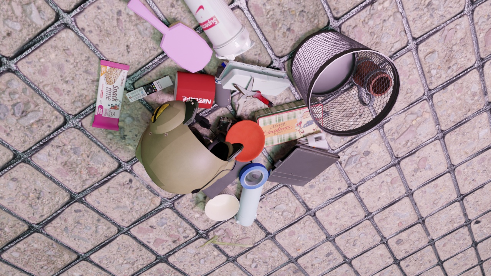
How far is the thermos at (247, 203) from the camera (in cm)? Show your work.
Edges: (253, 188), (245, 226)
True span parallel to the image plane ≈ 13.3 cm
Span in the image = √((253 − 245)² + (226 − 188)²) = 39 px
Focal length ≈ 350 px
Distance = focal length × true span ÷ span in the image = 350 × 13.3 ÷ 39 = 119.4 cm
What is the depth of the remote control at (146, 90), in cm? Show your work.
Edges: (127, 98), (171, 79)
True span parallel to the image plane ≈ 12.5 cm
Span in the image = √((171 − 127)² + (98 − 79)²) = 48 px
Distance = focal length × true span ÷ span in the image = 350 × 12.5 ÷ 48 = 91.1 cm
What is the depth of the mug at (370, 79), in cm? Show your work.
Edges: (359, 60), (384, 93)
True span parallel to the image plane ≈ 12.0 cm
Span in the image = √((384 − 359)² + (93 − 60)²) = 41 px
Distance = focal length × true span ÷ span in the image = 350 × 12.0 ÷ 41 = 102.4 cm
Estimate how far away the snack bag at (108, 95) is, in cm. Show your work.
Edges: (115, 62), (103, 128)
True span parallel to the image plane ≈ 17.7 cm
Span in the image = √((115 − 103)² + (128 − 62)²) = 67 px
Distance = focal length × true span ÷ span in the image = 350 × 17.7 ÷ 67 = 92.5 cm
